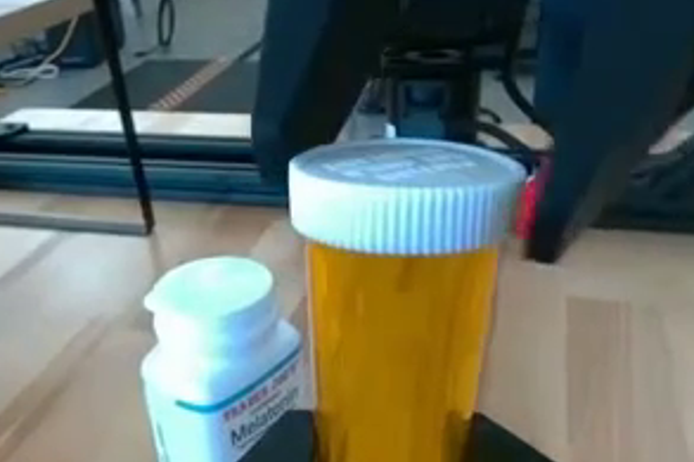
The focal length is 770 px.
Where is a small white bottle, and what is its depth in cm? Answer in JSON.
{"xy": [221, 373], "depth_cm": 23.5}
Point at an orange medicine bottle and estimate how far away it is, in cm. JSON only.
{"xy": [406, 202], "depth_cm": 7.5}
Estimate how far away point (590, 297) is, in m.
0.379
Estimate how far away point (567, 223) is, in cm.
8.3
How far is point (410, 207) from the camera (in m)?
0.075
